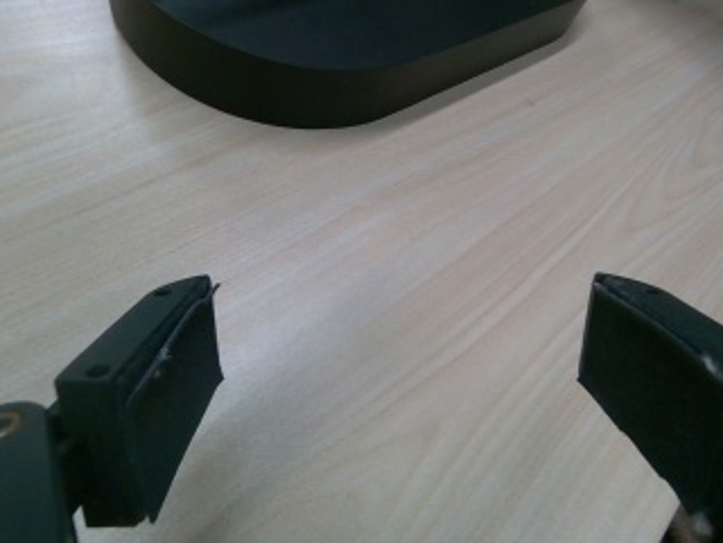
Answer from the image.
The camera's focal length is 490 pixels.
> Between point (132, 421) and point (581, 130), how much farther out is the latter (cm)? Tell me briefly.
The difference in camera distance, point (581, 130) minus point (132, 421), is 18.9 cm.
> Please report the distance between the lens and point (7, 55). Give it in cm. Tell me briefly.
From the viewpoint of this photo, point (7, 55) is 17.5 cm away.
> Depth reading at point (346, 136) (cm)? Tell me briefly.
In this image, the depth of point (346, 136) is roughly 20.3 cm.
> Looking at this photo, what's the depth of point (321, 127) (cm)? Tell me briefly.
Point (321, 127) has a depth from the camera of 20.1 cm.
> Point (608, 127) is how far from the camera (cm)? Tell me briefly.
Point (608, 127) appears at a camera distance of 26.2 cm.
